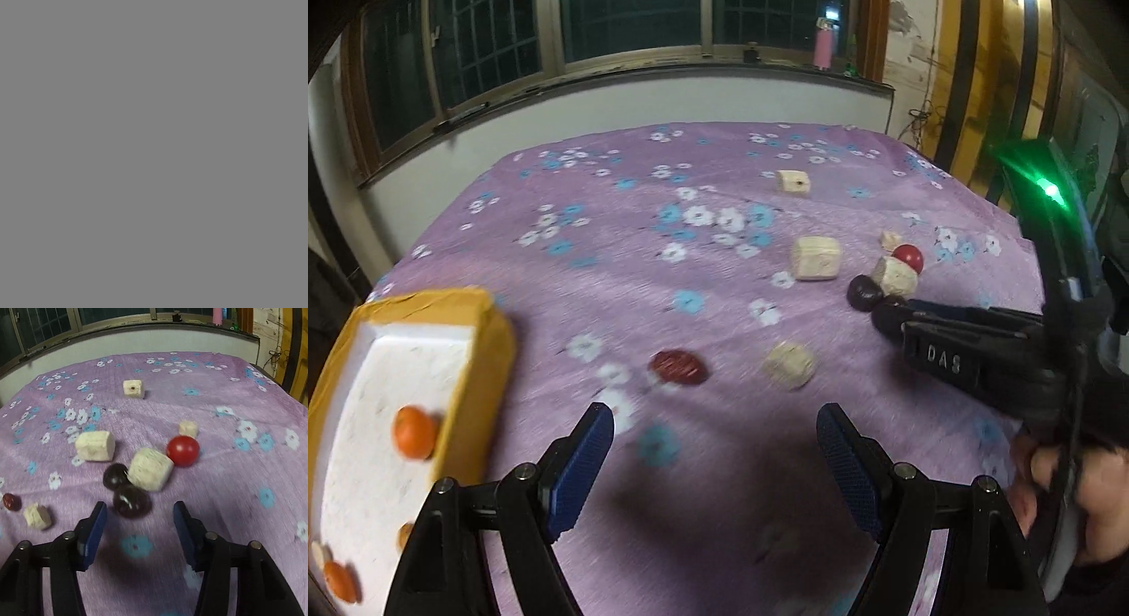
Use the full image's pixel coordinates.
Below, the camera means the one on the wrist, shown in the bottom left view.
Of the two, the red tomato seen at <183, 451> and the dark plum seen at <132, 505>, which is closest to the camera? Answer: The dark plum.
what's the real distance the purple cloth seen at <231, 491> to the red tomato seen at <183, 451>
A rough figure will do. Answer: ~6cm.
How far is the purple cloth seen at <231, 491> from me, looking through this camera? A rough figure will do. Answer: ~13cm.
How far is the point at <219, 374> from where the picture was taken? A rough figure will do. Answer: ~27cm.
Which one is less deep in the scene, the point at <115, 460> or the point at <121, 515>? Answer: The point at <121, 515>.
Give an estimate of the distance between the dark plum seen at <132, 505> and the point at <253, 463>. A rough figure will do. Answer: ~13cm.
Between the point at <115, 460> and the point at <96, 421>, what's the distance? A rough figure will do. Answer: ~7cm.
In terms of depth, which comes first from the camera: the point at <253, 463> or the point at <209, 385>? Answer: The point at <253, 463>.
